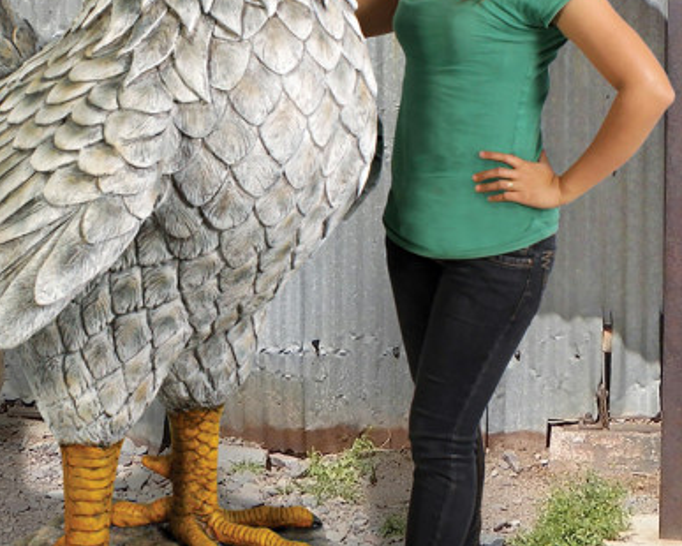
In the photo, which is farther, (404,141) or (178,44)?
(404,141)

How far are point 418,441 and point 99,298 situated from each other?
620 mm

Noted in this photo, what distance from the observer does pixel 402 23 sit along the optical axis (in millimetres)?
2054

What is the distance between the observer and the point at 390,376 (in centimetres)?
339

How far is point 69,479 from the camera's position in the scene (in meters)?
2.08

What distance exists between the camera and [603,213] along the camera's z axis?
3287 mm

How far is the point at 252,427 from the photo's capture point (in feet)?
11.4

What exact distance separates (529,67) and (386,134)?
1.34m

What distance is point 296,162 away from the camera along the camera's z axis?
183 centimetres

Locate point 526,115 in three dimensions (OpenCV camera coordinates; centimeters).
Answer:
(31, -27, 200)

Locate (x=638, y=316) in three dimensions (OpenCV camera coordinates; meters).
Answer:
(0.81, 0.11, 3.35)

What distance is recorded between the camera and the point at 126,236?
5.62 ft

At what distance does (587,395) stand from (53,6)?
1884mm

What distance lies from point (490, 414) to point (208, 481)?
1222 millimetres

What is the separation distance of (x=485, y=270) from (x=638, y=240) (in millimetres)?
1403

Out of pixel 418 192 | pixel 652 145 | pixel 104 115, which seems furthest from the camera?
pixel 652 145

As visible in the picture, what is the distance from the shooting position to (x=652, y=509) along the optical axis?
3055 mm

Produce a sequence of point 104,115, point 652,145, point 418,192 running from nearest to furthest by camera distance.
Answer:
point 104,115
point 418,192
point 652,145

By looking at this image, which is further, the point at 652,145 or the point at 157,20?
the point at 652,145

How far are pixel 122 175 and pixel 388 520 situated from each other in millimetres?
1579

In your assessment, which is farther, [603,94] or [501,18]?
[603,94]

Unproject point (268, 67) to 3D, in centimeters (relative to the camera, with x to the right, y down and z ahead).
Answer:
(-11, -32, 179)

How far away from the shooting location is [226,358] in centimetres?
215
